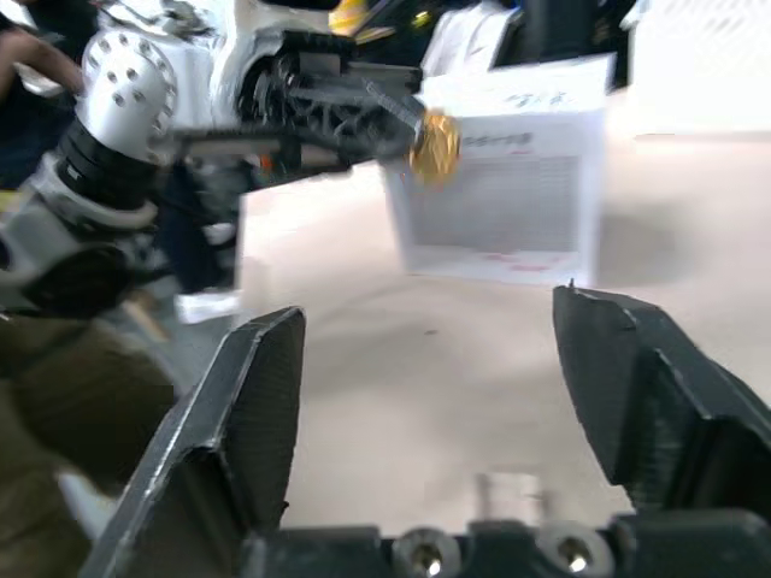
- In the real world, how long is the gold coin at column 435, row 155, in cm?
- Around 2.1 centimeters
